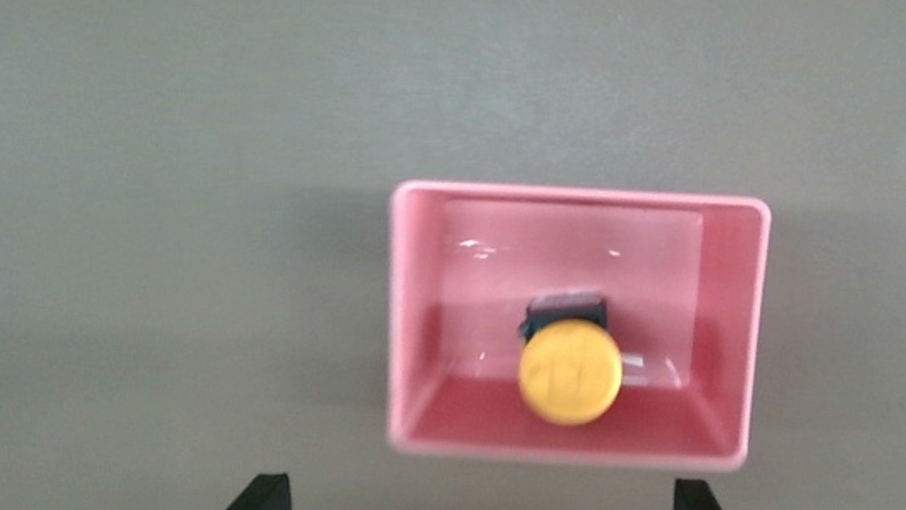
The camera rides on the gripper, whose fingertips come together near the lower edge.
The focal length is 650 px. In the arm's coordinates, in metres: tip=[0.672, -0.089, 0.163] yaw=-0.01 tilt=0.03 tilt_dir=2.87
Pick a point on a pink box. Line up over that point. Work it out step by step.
Pink box: pixel (670, 282)
Spot straight below the gripper: (516, 342)
Error right in the picture ≈ 0.077 m
Error up in the picture ≈ 0.030 m
Picture right, in the arm's axes = (cos(yaw), sin(yaw)) = (cos(-0.01), sin(-0.01)) = (1.000, -0.010)
Picture up, in the arm's axes = (-sin(yaw), cos(yaw)) = (0.010, 1.000)
Move = error right × picture right + error up × picture up = 0.077 × (1.000, -0.010) + 0.030 × (0.010, 1.000) = (0.077, 0.029) m
Goal = tip + move = (0.672, -0.089) + (0.077, 0.029) = (0.749, -0.060) m
Distance to move = √(0.077² + 0.029²) = 0.082 m
Lined up before moving (within 0.02 m)? 0.082 ≥ 0.02, so no
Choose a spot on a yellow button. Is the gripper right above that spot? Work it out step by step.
Yellow button: pixel (569, 373)
Spot straight below the gripper: (516, 342)
Error right in the picture ≈ 0.024 m
Error up in the picture ≈ 0.008 m (as if seen from straight overhead; perspective puts the point's pixel below the landing spot)
Picture right, in the arm's axes = (cos(yaw), sin(yaw)) = (cos(-0.01), sin(-0.01)) = (1.000, -0.010)
Picture up, in the arm's axes = (-sin(yaw), cos(yaw)) = (0.010, 1.000)
Move = error right × picture right + error up × picture up = 0.024 × (1.000, -0.010) + 0.008 × (0.010, 1.000) = (0.024, 0.008) m
Goal = tip + move = (0.672, -0.089) + (0.024, 0.008) = (0.696, -0.081) m
Distance to move = √(0.024² + 0.008²) = 0.025 m
Lined up (within 0.02 m)? 0.025 ≥ 0.02, so no
